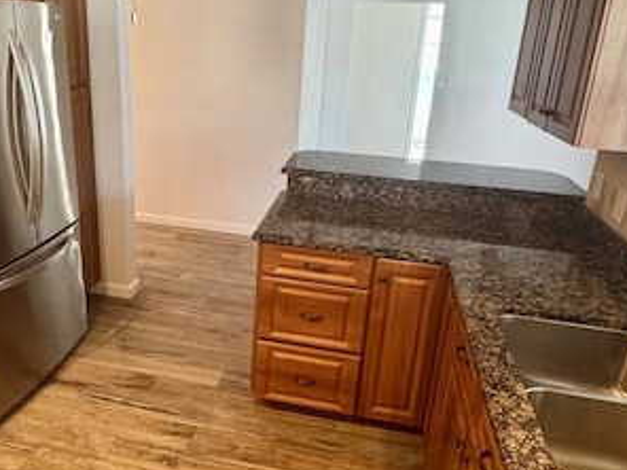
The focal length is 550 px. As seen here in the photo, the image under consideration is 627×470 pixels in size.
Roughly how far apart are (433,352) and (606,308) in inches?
27.1

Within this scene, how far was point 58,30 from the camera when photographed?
2357 mm

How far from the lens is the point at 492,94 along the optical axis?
17.1ft

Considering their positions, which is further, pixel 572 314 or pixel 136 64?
pixel 136 64

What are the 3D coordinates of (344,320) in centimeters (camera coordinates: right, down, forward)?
(11, 36, 238)

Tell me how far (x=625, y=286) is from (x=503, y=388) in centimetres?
90

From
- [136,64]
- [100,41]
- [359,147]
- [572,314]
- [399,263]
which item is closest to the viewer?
[572,314]

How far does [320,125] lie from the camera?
5329mm

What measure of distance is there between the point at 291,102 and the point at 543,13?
2.22m

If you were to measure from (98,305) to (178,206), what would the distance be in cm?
158

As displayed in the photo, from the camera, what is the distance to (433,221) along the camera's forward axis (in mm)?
2623

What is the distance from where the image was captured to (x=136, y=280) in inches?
141

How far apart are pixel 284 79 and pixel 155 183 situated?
1.49 meters

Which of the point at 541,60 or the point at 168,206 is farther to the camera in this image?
the point at 168,206

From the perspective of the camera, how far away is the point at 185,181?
15.4 feet

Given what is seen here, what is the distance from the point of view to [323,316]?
2391 millimetres

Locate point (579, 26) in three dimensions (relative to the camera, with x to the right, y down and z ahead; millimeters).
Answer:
(888, -720, 1968)

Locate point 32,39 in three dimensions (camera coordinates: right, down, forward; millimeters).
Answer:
(-1197, -832, 2146)

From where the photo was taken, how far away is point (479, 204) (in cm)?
273

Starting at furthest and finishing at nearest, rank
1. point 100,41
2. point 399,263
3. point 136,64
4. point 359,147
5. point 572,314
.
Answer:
point 359,147
point 136,64
point 100,41
point 399,263
point 572,314

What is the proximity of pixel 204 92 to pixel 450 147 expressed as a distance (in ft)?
7.99

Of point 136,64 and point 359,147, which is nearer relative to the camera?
point 136,64

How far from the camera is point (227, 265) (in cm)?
414
